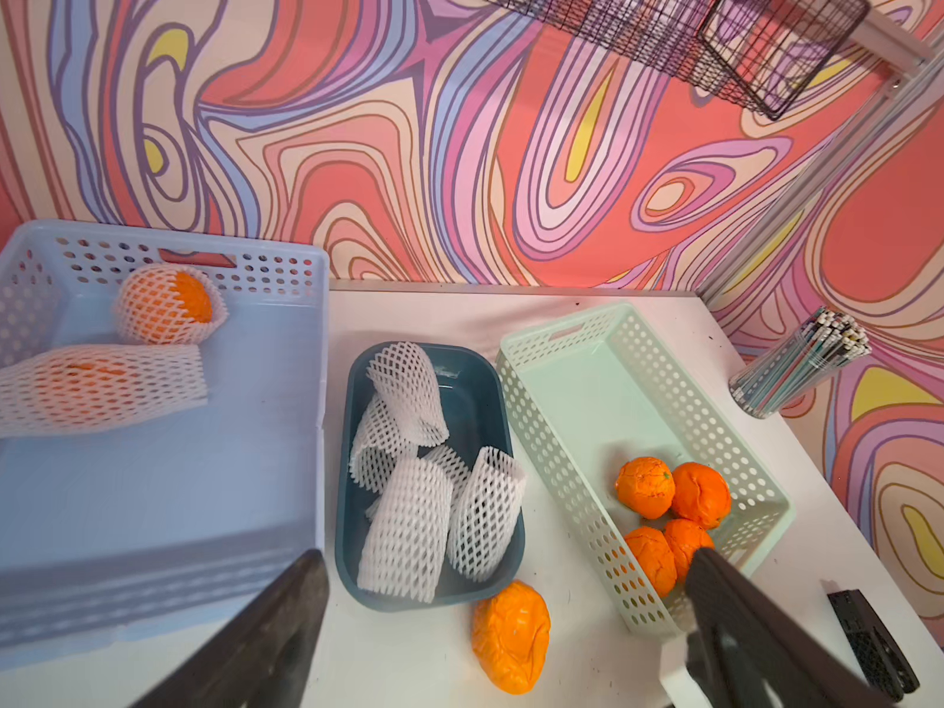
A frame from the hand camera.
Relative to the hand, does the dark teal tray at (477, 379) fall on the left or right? left
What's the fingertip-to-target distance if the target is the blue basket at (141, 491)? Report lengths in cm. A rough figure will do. 41
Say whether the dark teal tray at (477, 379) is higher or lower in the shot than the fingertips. higher
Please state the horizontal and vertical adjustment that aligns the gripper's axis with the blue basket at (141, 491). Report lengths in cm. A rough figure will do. left 32, then down 17
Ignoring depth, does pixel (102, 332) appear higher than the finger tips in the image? yes
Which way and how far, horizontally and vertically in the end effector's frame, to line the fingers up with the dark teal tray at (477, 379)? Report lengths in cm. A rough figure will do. left 4, then down 16
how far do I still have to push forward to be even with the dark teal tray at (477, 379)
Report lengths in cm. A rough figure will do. 35
